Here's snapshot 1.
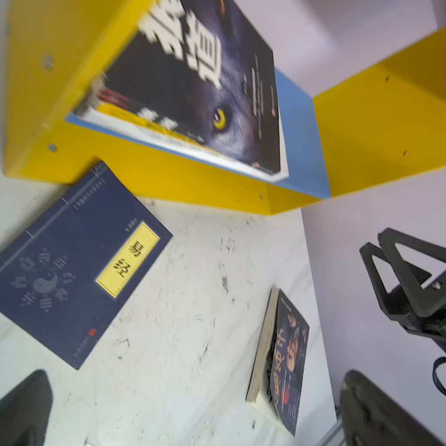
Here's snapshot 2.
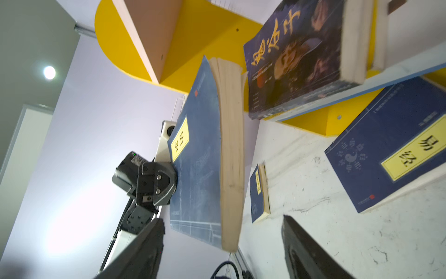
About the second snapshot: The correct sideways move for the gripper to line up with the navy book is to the right.
